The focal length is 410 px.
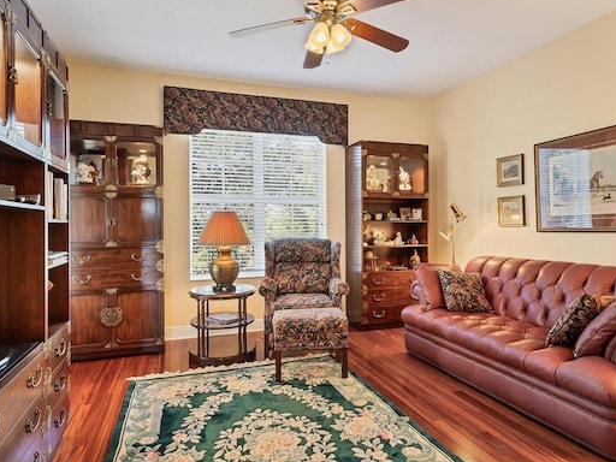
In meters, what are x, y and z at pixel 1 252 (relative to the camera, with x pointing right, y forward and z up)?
(-1.51, 2.08, -0.10)

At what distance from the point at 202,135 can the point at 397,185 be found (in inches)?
92.6

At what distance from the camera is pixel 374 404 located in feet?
8.92

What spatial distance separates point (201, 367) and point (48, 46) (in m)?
2.57

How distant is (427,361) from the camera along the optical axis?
348cm

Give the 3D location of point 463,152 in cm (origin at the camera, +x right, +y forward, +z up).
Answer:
(185, 477, 93)

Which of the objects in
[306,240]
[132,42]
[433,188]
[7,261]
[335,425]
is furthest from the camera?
[433,188]

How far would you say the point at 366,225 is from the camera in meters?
5.00

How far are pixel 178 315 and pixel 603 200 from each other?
416 centimetres

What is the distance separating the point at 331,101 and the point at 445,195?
6.08 ft

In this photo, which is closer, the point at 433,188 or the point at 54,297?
the point at 54,297

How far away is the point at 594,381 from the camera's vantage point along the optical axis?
2033 mm

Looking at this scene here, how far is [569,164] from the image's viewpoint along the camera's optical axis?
3.45m

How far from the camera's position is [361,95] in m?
5.11

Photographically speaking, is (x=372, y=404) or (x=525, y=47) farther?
(x=525, y=47)

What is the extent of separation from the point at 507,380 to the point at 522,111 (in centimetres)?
264

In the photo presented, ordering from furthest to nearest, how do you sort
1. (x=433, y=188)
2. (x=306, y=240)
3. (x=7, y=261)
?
(x=433, y=188) > (x=306, y=240) > (x=7, y=261)

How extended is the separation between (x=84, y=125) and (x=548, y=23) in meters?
4.11

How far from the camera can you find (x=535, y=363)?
7.79 feet

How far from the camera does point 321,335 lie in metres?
3.22

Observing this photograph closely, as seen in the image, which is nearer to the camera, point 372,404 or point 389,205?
point 372,404

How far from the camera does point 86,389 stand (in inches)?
123

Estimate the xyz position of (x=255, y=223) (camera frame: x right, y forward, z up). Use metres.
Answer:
(-0.61, 4.81, 0.09)
